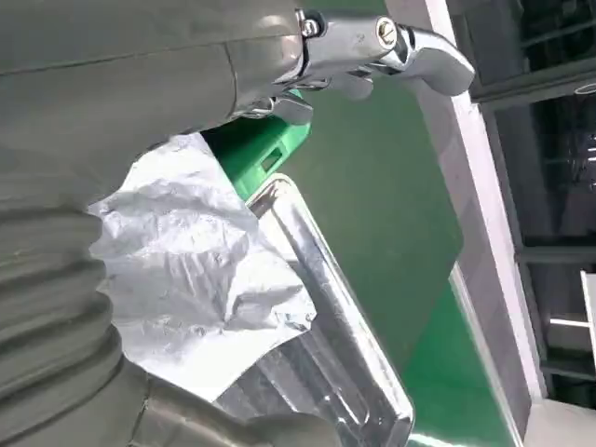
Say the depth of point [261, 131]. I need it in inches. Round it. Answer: Roughly 11 in.
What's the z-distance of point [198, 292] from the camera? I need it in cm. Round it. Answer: Roughly 15 cm.
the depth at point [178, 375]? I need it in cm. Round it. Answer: Roughly 14 cm.
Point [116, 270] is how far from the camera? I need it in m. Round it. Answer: Roughly 0.14 m.
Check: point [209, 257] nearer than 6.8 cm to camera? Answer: No.
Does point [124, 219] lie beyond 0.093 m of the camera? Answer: Yes.
